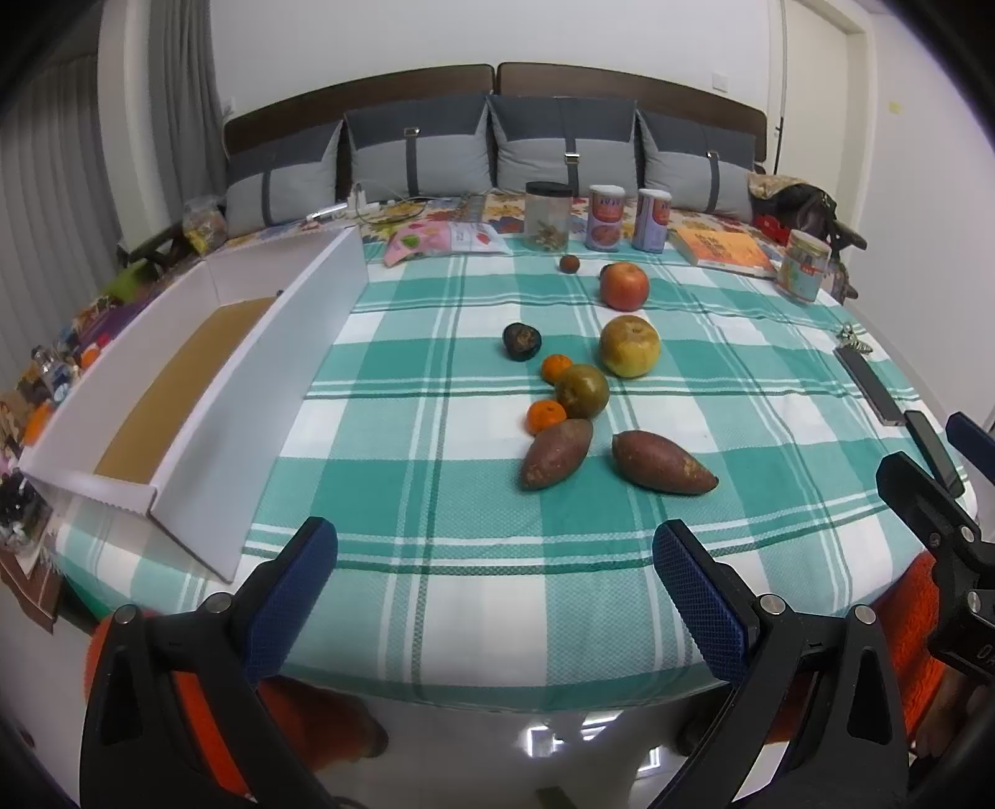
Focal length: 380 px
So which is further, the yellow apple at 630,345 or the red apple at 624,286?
The red apple.
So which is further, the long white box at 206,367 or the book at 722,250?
The book.
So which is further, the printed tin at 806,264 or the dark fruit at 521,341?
The printed tin.
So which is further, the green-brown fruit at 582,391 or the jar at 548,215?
The jar.
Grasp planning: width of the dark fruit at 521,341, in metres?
Approximately 0.040 m.
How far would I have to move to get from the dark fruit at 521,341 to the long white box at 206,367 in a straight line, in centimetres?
Approximately 42.1 cm.
